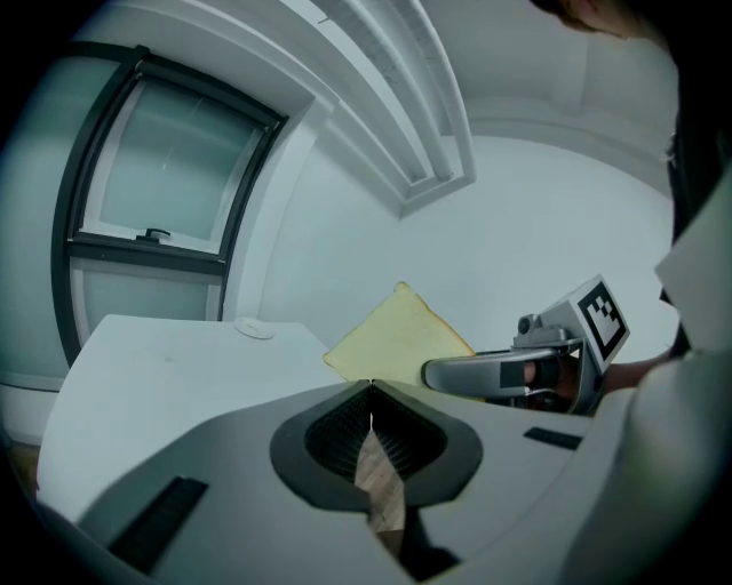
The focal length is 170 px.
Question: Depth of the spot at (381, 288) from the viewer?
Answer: 1364 mm

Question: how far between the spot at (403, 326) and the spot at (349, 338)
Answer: 49 mm

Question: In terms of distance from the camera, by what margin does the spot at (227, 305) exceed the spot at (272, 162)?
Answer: 134 mm

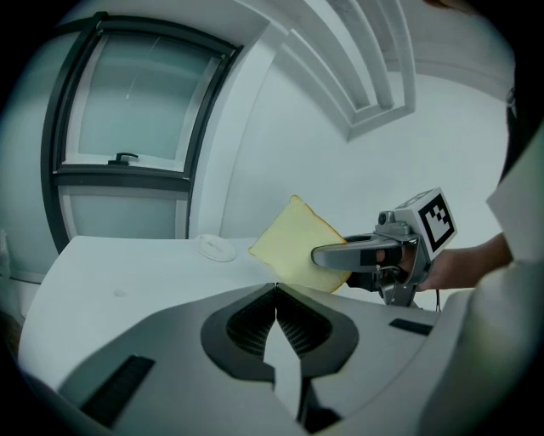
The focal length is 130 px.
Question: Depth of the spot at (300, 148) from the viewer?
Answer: 695 mm

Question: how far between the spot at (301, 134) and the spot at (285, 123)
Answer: 135 mm

